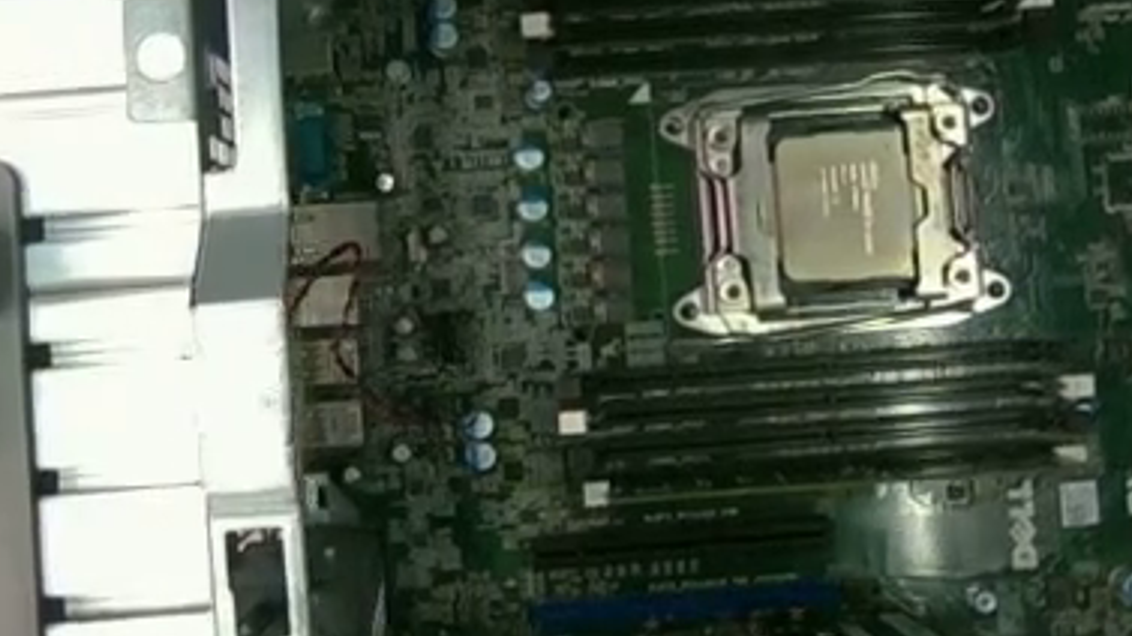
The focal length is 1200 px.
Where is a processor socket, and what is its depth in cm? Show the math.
Pixel: (833, 196)
Opposite edges: (701, 216), (968, 195)
Apparent size = √((968 − 701)² + (216 − 195)²) = 268 px
Real size ≈ 8.0 cm
Distance = focal length × real size ÷ apparent size = 1200 × 8.0 ÷ 268 = 35.8 cm
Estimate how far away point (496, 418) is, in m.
0.35
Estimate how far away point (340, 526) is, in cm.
34.6
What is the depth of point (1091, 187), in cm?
36.1
